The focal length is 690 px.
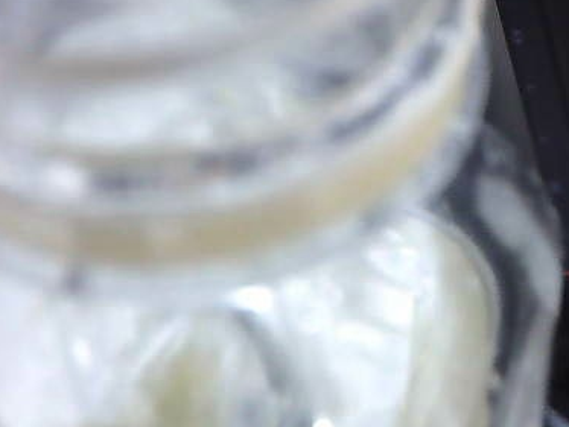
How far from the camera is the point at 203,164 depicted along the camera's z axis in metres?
0.224

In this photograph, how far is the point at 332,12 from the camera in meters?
0.247

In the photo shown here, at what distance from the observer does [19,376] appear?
185mm

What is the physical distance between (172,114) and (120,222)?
0.041 meters

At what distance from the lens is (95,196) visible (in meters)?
0.207

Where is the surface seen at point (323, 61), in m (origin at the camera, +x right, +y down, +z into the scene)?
(0.014, -0.055, 0.246)

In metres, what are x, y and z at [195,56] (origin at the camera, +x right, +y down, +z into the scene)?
(-0.030, -0.053, 0.235)

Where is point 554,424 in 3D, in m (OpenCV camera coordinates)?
(0.140, 0.109, 0.354)

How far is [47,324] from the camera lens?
19.3 centimetres

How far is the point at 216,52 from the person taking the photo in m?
0.238

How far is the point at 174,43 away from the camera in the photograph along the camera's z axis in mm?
235

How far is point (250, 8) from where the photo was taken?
243 millimetres

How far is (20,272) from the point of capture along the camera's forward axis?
0.637 feet

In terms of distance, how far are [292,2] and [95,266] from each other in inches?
4.52
